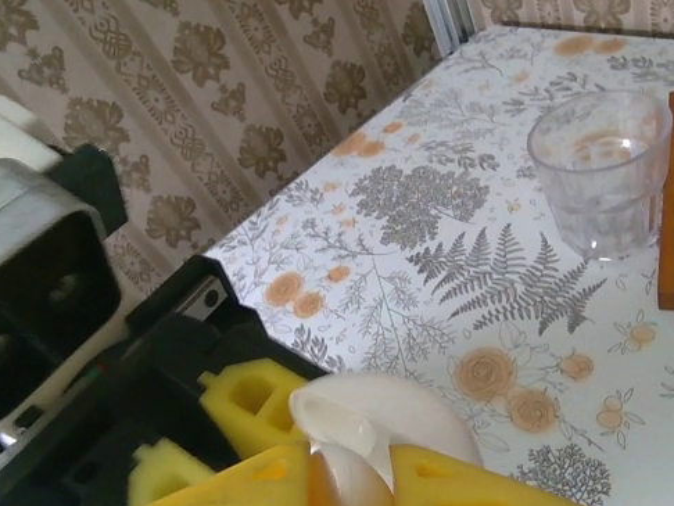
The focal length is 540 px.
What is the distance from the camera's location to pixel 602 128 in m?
0.37

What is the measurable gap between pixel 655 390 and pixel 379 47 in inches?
22.39

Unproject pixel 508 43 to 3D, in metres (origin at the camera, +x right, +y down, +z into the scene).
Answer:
(0.206, -0.252, 0.651)

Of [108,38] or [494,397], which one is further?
[108,38]

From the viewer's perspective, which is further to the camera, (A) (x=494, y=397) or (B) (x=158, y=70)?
(B) (x=158, y=70)

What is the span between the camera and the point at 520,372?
34.5 centimetres

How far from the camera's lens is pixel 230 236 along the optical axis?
61.6 cm

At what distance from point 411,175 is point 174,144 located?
0.927 feet

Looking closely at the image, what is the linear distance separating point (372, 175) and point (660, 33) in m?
0.33

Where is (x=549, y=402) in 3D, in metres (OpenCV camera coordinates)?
(0.128, 0.090, 0.322)

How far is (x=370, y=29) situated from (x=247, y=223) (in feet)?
1.02

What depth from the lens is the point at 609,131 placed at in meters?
0.37

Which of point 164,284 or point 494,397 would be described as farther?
point 494,397

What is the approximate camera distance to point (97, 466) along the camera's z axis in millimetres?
129

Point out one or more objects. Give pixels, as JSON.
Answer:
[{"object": "clear glass tumbler", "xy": [597, 169]}]

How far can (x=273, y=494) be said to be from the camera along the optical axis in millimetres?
73

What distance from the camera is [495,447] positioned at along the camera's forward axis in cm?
31.8

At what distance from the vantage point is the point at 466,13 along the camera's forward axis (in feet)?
2.43
